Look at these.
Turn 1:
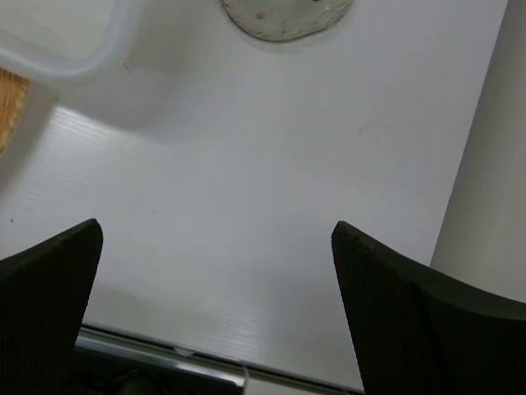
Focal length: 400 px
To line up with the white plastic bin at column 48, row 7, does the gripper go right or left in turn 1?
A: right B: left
B

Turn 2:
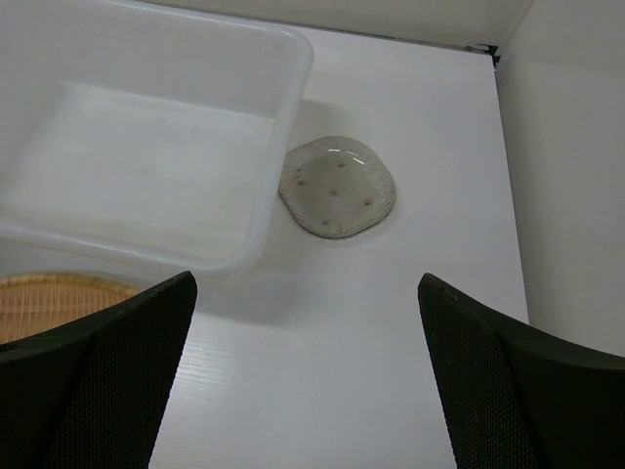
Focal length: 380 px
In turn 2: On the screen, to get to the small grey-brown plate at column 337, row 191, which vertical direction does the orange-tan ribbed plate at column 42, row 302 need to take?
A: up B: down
A

